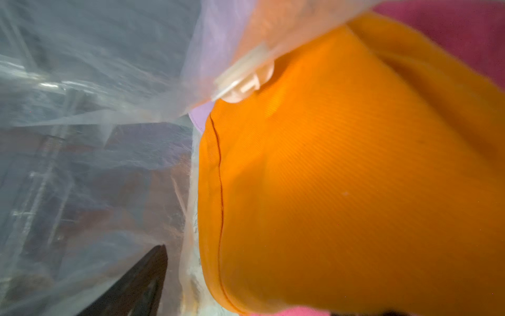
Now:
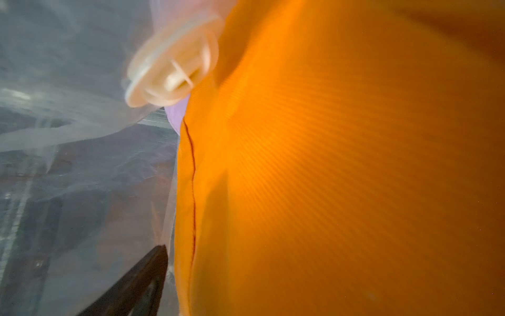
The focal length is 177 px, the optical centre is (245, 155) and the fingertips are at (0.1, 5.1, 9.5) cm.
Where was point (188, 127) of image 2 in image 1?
[214, 122]
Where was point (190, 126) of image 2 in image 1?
[217, 122]
